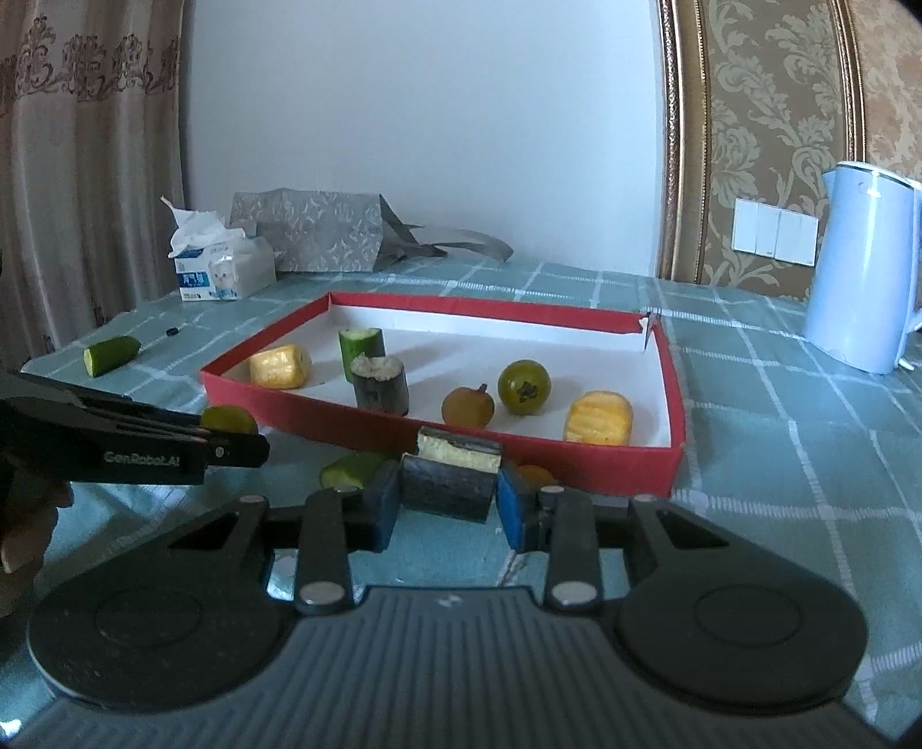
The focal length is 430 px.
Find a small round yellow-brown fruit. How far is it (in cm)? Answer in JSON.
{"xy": [600, 417], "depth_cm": 23.0}
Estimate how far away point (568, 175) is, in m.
0.73
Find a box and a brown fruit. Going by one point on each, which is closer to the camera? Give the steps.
Box: pixel (235, 269), depth ≈ 52.3 cm
Brown fruit: pixel (465, 407), depth ≈ 25.3 cm
Compare the depths: 25.3 < 52.3
Closer to the camera: brown fruit
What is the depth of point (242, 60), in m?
0.82
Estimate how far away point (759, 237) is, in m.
0.56
